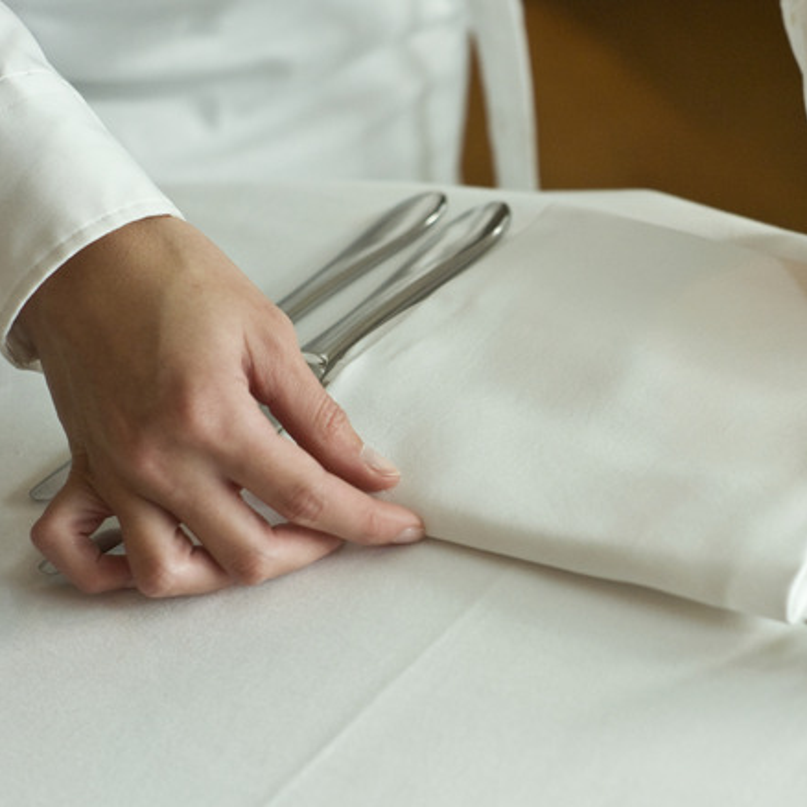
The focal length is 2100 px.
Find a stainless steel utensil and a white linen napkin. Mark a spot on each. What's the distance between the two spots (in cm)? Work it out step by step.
Stainless steel utensil: pixel (385, 303), depth: about 78.0 cm
White linen napkin: pixel (662, 409), depth: about 69.6 cm
Offset in the image plane: about 11.2 cm
Depth offset = 78.0 - 69.6 = 8.4 cm
Straight-line distance = sqrt(offset in the image plane^2 + depth offset^2) = sqrt(11.2^2 + 8.4^2) = 14.0 cm
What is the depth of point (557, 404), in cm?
70.5
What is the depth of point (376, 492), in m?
0.683
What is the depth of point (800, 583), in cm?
62.8
